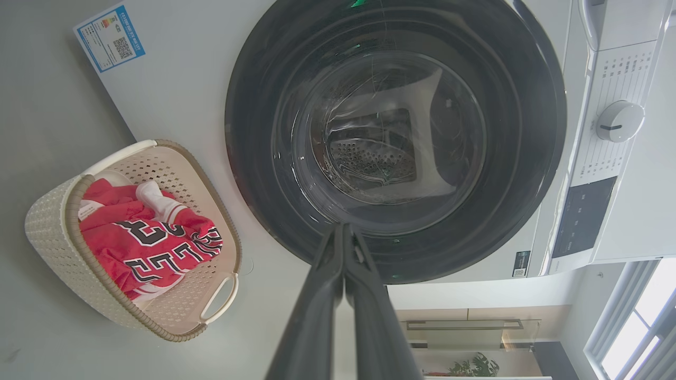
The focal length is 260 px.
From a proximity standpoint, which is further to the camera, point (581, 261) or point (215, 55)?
point (581, 261)

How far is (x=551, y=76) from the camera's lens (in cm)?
30.0

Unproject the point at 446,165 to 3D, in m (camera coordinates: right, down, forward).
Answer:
(0.170, -0.062, 0.414)

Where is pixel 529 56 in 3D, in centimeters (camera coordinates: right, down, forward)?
(22.3, -17.4, 29.4)

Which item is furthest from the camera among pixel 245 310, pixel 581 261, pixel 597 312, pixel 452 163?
pixel 597 312

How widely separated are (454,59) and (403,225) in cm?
27.2

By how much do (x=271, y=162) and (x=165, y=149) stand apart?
5.86 inches

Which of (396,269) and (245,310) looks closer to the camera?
(396,269)

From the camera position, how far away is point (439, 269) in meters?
0.446

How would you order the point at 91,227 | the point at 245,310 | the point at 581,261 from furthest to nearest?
the point at 245,310
the point at 581,261
the point at 91,227

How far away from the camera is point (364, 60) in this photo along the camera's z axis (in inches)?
13.57

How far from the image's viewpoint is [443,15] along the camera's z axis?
0.288 metres

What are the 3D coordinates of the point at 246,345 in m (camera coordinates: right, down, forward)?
(-0.280, 0.426, 0.764)

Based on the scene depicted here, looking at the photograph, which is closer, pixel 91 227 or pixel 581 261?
pixel 91 227

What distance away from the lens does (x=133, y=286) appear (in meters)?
0.313

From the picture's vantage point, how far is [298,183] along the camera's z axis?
43.8cm

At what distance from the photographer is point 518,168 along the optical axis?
0.364m

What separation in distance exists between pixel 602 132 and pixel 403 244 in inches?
14.03

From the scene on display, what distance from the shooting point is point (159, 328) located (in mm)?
343

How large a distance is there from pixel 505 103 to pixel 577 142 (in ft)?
0.544

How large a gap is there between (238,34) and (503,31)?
0.320m

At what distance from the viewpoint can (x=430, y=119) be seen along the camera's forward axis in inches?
15.12

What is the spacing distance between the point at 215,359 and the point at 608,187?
0.910 m
